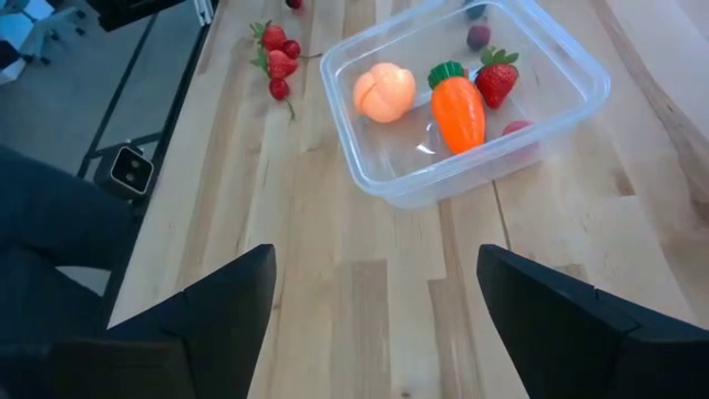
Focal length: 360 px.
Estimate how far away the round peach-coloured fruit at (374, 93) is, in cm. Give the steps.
True span ≈ 5.3 cm
Edge pixels: (353, 93), (414, 93)
Apparent span = 414 − 353 = 61 px
Depth = focal length × true span / apparent span = 360 × 5.3 / 61 = 31.3 cm
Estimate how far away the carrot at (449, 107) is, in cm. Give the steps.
True span ≈ 3.9 cm
Edge pixels: (433, 114), (481, 96)
Apparent span = √((481 − 433)² + (114 − 96)²) = 51 px
Depth = focal length × true span / apparent span = 360 × 3.9 / 51 = 27.5 cm
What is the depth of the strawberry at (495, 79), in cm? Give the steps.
True span ≈ 4.6 cm
Edge pixels: (490, 107), (502, 49)
Apparent span = √((502 − 490)² + (107 − 49)²) = 59 px
Depth = focal length × true span / apparent span = 360 × 4.6 / 59 = 28.1 cm
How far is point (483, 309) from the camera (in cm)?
23.6
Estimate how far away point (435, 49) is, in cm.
33.4
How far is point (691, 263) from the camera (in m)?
0.211
